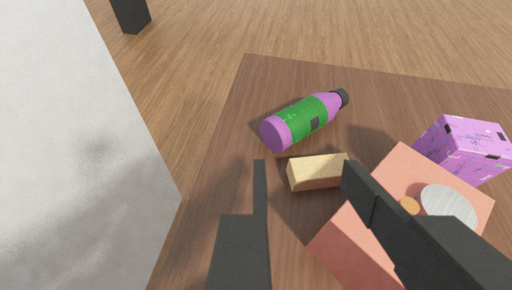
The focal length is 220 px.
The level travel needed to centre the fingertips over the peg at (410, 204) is 7.7 centimetres.
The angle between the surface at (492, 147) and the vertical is 90°.
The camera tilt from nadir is 38°.
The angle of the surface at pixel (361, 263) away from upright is 0°.
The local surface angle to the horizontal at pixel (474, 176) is 90°.
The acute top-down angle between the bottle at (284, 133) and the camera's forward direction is 49°.
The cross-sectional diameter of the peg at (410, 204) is 1.2 centimetres.
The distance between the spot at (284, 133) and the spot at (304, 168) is 4.6 centimetres.
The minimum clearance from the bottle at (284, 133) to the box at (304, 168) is 1.6 centimetres.
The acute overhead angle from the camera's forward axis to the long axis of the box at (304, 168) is 77°.
